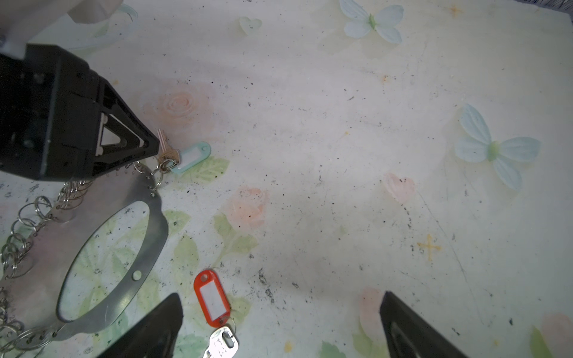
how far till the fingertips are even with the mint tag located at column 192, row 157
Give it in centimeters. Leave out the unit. 16.2
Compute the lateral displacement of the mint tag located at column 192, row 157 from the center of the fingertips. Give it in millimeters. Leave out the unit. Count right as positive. -100
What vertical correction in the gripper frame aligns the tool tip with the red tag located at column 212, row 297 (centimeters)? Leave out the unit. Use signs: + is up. -8.3
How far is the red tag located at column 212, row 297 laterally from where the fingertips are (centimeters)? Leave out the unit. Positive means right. -6.2
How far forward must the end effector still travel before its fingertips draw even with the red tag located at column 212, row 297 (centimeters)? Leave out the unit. 6.5
